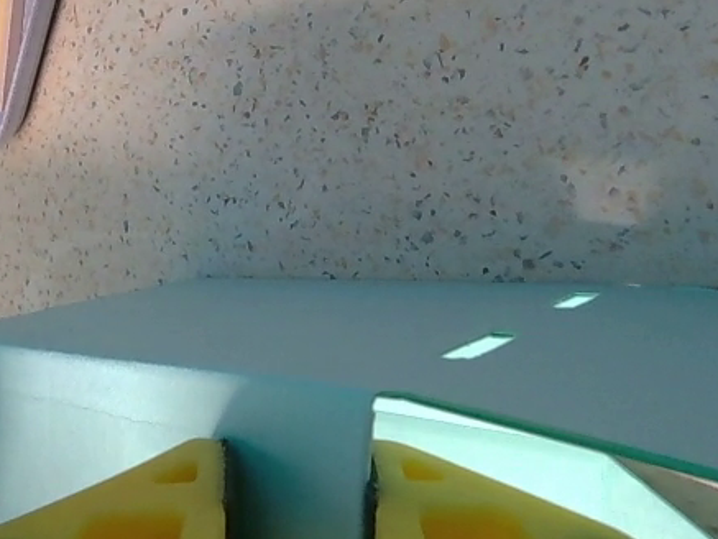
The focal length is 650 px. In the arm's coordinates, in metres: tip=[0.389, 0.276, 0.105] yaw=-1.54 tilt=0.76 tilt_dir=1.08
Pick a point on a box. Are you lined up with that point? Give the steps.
Box: pixel (253, 370)
Where the gripper would land if it went straight down: (297, 475)
Offset right in the picture ≈ -0.005 m
Offset up in the picture ≈ 0.016 m
Picture right, in the arm's axes = (cos(yaw), sin(yaw)) = (cos(-1.54), sin(-1.54)) = (0.031, -1.000)
Picture up, in the arm's axes = (-sin(yaw), cos(yaw)) = (1.000, 0.031)
Move = offset right × picture right + offset up × picture up = -0.005 × (0.031, -1.000) + 0.016 × (1.000, 0.031) = (0.016, 0.005) m
Target = tip + move = (0.389, 0.276) + (0.016, 0.005) = (0.405, 0.281) m
Distance to move = √(0.016² + 0.005²) = 0.017 m
Lined up (within 0.02 m)? 0.017 < 0.02, so yes
